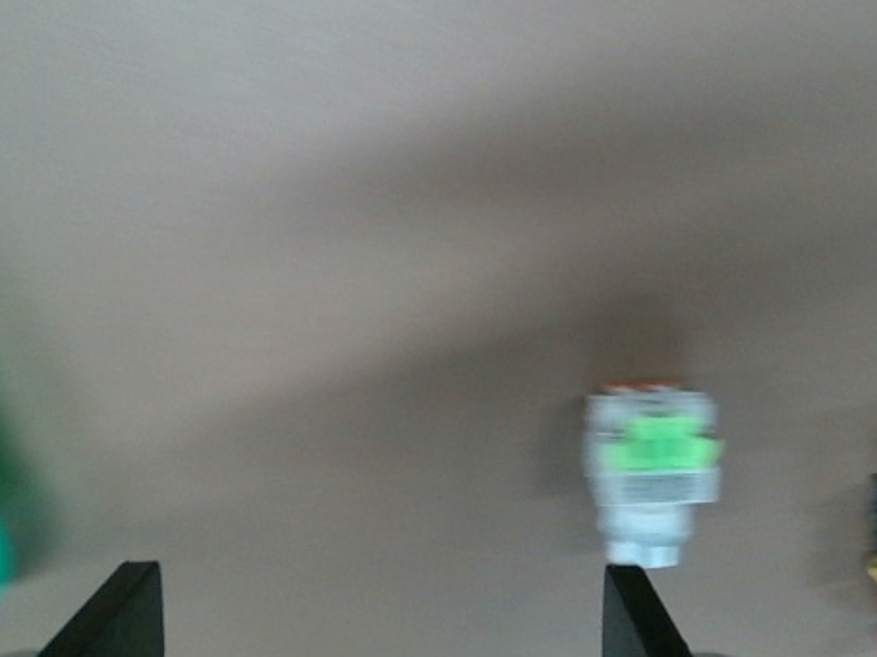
the switch depth from viewpoint = 0.26m
the switch sideways correction = 0.09m to the right
